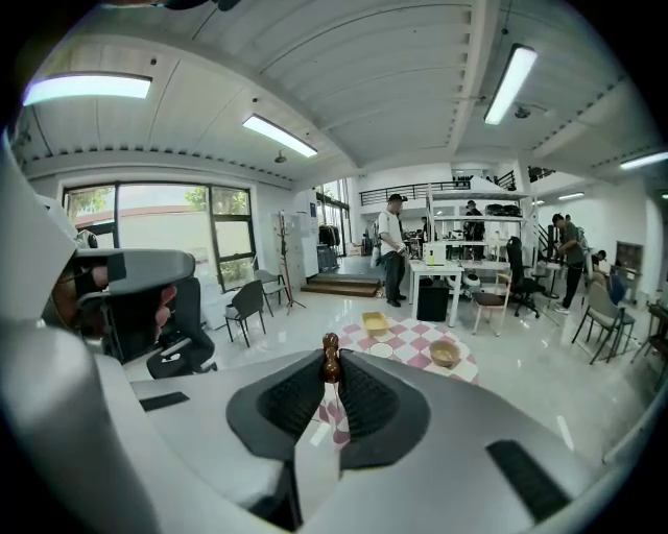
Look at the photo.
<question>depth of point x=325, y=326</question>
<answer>213 centimetres</answer>
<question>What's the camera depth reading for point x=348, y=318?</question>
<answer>231 centimetres</answer>
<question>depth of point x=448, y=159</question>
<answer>235 centimetres</answer>
